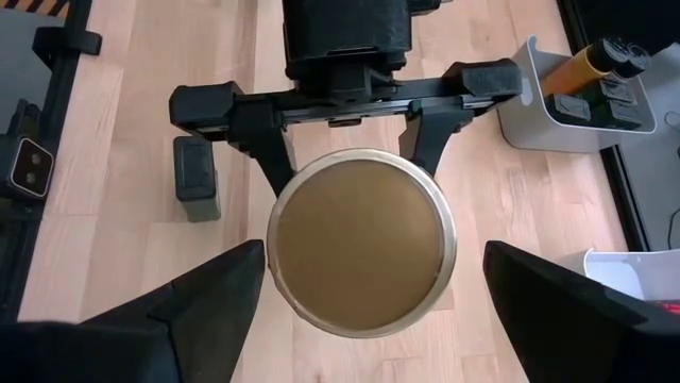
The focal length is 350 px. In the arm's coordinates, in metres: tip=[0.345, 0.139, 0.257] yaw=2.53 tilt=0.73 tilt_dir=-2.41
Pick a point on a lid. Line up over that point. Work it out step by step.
Lid: at (361, 244)
Where the gripper would land: (376, 252)
Error right in the picture ≈ -0.005 m
Error up in the picture ≈ 0.002 m
Picture right, in the arm's axes = (cos(yaw), sin(yaw)) = (cos(2.53), sin(2.53)) = (-0.819, 0.574)
Picture up, in the arm's axes = (-sin(yaw), cos(yaw)) = (-0.574, -0.819)
Move = error right * picture right + error up * picture up = -0.005 * (-0.819, 0.574) + 0.002 * (-0.574, -0.819) = (0.003, -0.005) m
Target = tip + move = (0.345, 0.139) + (0.003, -0.005) = (0.348, 0.134) m
Length of the move = sqrt(0.003^2 + (-0.005)^2) = 0.006 m
Lined up before the move (within 0.02 m)? 0.006 < 0.02, so yes
